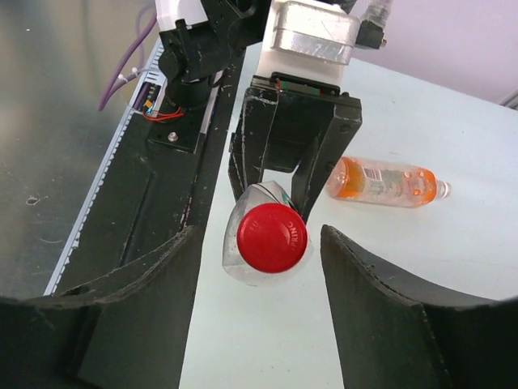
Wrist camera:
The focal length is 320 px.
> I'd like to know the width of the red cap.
1.2 inches
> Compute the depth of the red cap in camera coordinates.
5.5 inches
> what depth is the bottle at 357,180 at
18.6 inches
